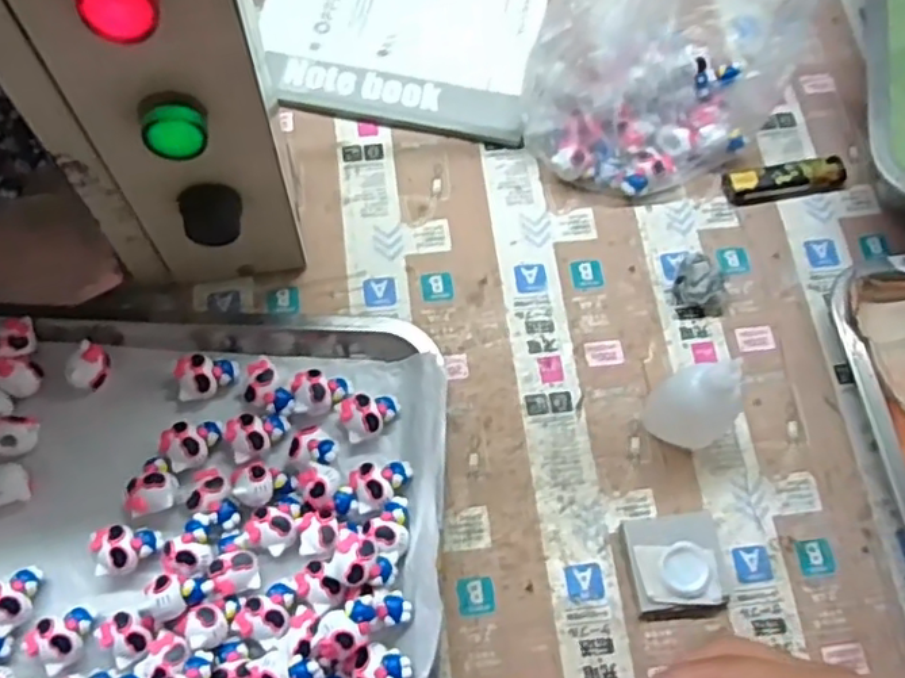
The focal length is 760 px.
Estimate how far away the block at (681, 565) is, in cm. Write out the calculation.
Edges: (670, 515), (686, 616)
Actual size ~ 5.7 cm
Apparent size = sqrt((686 - 670)**2 + (616 - 515)**2) = 102 px
Distance from the camera = focal length * actual size / apparent size = 760 * 5.7 / 102 = 42.5 cm
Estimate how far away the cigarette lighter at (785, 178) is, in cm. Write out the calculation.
Edges: (723, 192), (847, 171)
Actual size ~ 8.4 cm
Apparent size = sqrt((847 - 723)**2 + (192 - 171)**2) = 126 px
Distance from the camera = focal length * actual size / apparent size = 760 * 8.4 / 126 = 50.7 cm
